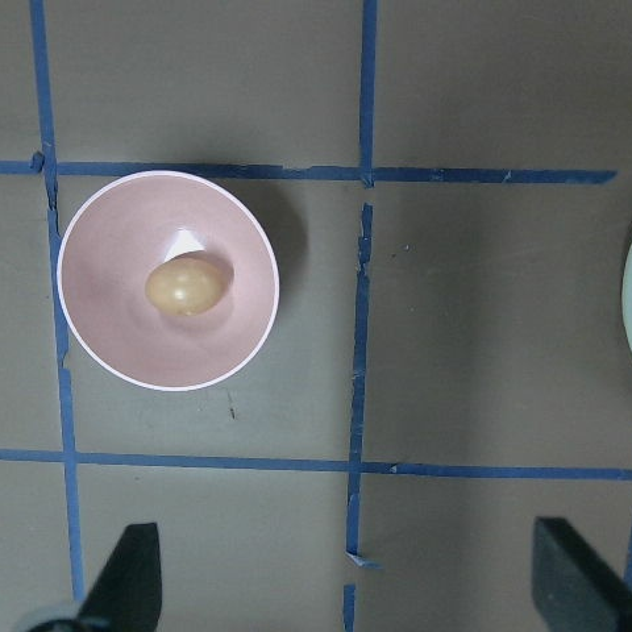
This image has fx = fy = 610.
Q: Before grasping the egg, should you move the gripper right? Write 1 for yes and 0 for no.
A: 0
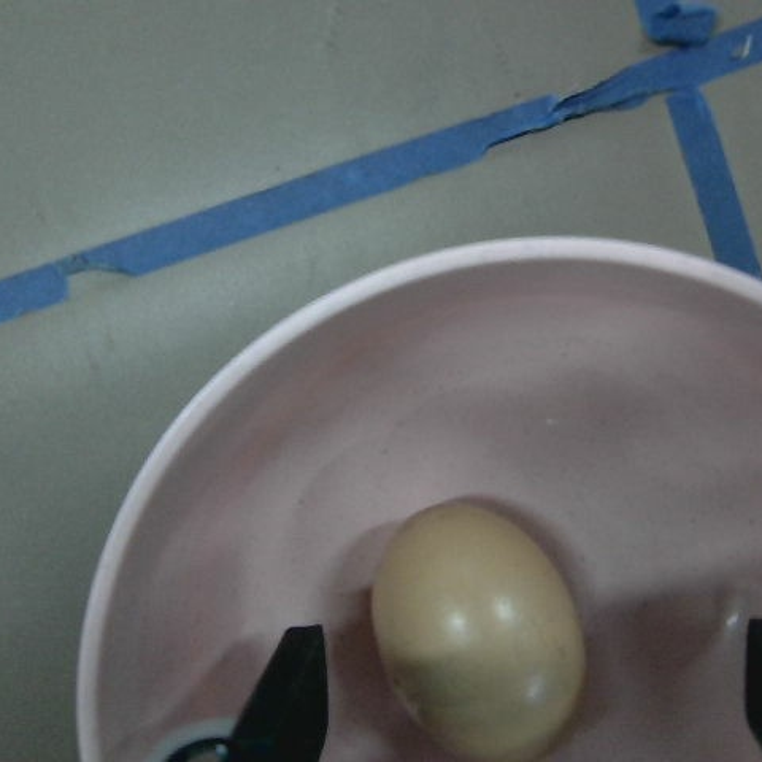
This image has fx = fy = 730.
Q: Before grasping the egg, should you move the gripper right? Write 1 for yes and 0 for no.
A: 0
